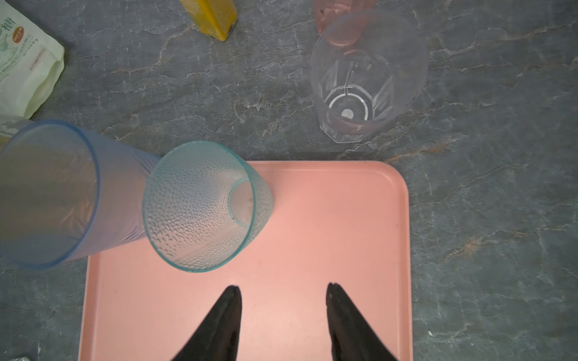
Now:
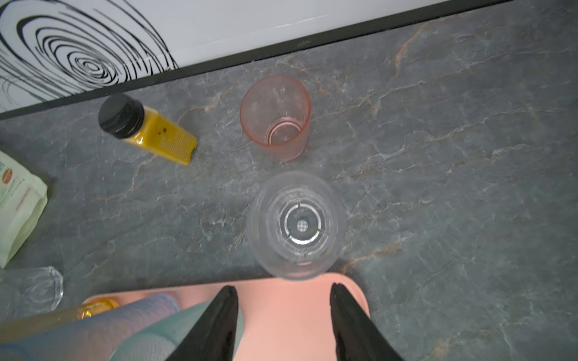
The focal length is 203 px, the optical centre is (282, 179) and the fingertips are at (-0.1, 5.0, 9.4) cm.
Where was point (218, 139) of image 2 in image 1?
[260, 17]
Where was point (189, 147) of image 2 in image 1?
[229, 18]
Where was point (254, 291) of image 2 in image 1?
[288, 175]
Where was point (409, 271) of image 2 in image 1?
[454, 171]
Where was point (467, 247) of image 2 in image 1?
[522, 153]
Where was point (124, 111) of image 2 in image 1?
out of view
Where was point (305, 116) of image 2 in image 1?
out of view
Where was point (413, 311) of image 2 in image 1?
[450, 210]
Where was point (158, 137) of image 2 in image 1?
out of view
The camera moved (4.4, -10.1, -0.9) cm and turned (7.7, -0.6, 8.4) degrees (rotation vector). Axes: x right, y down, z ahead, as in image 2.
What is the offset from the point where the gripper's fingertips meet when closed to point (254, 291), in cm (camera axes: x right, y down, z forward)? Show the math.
Same point in image 1: (288, 175)
Lens distortion: small, but non-square pixels can throw off triangulation
Depth by eye: about 24.6 cm
Right of the camera: about -3.3 cm
Down from the camera: about 12.8 cm
Offset = (right, down, depth) - fingertips = (-3.3, 12.8, 24.6) - (-0.1, 5.0, 9.4) = (-3.2, 7.8, 15.2) cm
Between the fingers? no
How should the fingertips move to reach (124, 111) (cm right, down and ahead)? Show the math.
Same point in image 1: out of view, so can't triangulate
Depth by eye: about 20.2 cm
Right of the camera: about -15.8 cm
Down from the camera: about -6.4 cm
Offset = (right, down, depth) - fingertips = (-15.8, -6.4, 20.2) - (-0.1, 5.0, 9.4) = (-15.7, -11.4, 10.8) cm
Between the fingers? no
